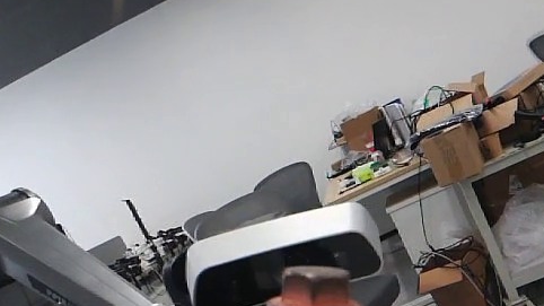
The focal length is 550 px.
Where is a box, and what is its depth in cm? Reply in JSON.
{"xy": [454, 154], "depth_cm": 199.5}
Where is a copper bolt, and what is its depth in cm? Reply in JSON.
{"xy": [315, 300], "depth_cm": 10.2}
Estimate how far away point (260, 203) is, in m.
2.388
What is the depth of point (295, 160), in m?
3.624
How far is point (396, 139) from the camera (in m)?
3.172
